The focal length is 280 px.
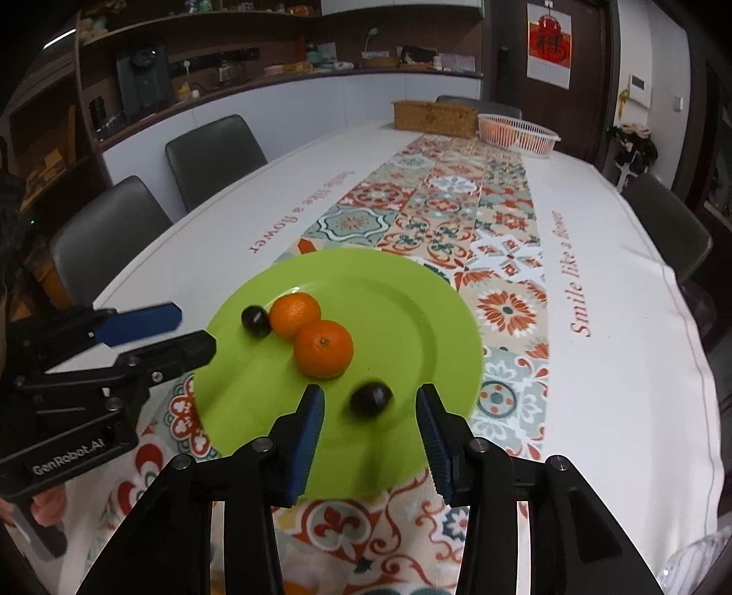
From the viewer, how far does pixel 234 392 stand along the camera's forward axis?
0.603 feet

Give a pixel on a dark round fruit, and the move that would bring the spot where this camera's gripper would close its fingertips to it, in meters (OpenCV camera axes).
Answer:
(370,399), offset (-0.001, 0.014, 0.034)

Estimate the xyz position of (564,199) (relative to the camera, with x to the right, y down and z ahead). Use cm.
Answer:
(37.4, -22.3, 41.4)

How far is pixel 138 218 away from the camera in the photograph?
22.12 inches

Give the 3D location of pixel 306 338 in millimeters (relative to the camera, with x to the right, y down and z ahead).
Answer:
(-42, 16, 183)

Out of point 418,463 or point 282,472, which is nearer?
point 282,472

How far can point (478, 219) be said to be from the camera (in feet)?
1.136

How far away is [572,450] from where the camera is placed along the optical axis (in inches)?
5.79

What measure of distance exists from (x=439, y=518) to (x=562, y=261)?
0.310 metres

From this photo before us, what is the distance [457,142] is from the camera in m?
0.643

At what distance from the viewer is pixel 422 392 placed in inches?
4.20

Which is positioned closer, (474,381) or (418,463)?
(418,463)

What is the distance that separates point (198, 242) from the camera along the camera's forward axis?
35.6cm

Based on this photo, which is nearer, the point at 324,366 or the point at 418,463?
the point at 418,463

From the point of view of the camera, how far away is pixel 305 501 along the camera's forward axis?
5.61 inches

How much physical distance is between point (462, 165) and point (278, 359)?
0.521 metres

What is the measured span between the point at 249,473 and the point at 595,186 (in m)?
0.837

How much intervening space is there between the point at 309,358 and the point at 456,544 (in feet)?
0.498
